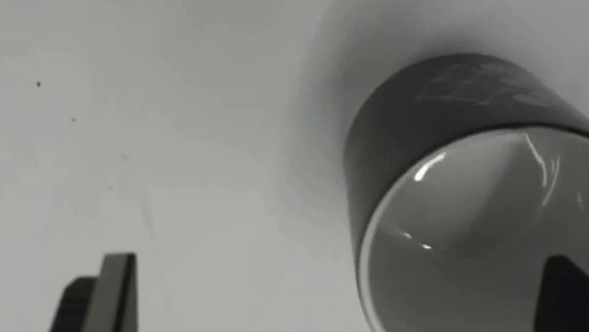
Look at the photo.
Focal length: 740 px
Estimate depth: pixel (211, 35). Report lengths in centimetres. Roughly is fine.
It's about 29 centimetres away.

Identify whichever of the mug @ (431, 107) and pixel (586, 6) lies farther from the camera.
My answer is pixel (586, 6).

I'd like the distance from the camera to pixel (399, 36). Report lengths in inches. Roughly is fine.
I'd say 11 inches.

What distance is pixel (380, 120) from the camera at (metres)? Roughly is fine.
Pixel (380, 120) sits about 0.26 metres away.

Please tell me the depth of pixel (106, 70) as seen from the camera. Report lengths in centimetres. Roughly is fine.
Depth: 30 centimetres.

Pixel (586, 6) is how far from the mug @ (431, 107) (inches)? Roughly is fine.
Best guess: 4 inches.

